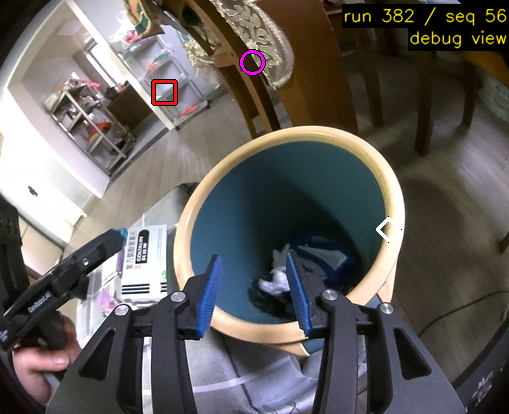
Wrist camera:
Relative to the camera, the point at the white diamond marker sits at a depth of 132mm.
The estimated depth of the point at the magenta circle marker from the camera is 306mm.
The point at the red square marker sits 1271mm from the camera.
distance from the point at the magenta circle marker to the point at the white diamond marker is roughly 372mm
